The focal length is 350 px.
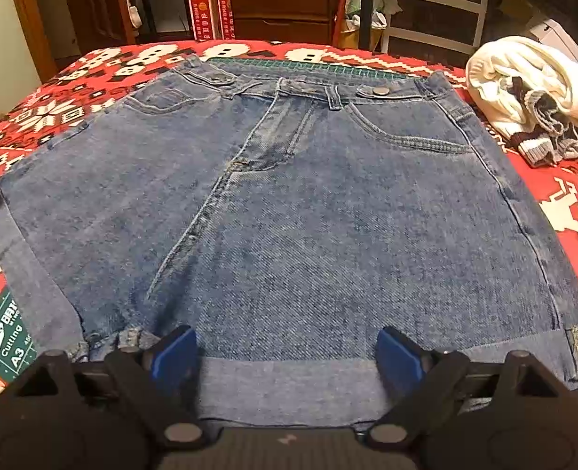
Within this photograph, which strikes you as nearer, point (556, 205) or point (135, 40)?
point (556, 205)

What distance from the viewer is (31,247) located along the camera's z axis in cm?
21.9

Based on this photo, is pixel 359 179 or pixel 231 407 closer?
pixel 231 407

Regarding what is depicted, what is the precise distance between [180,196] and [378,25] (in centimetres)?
128.7

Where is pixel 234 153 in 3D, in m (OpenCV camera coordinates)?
(-0.043, -0.064, 0.269)

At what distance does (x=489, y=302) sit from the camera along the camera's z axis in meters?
0.180

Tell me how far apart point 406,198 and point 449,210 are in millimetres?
32

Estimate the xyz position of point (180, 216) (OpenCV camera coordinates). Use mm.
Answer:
(-73, -13, 229)

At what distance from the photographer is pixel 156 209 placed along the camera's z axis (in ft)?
0.771

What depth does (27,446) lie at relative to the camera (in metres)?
0.040

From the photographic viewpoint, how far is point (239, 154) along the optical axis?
0.264 metres

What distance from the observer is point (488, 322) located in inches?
6.76

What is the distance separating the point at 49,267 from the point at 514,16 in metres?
1.647

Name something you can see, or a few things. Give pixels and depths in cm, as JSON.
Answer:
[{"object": "turned-up cuff", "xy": [290, 385], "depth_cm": 15.6}, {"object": "green cutting mat", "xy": [8, 338], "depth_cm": 17.4}]

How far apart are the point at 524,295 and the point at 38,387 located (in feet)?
0.791

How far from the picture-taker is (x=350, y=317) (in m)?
0.179

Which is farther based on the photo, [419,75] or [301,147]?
[419,75]

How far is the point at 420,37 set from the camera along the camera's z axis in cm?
134.0
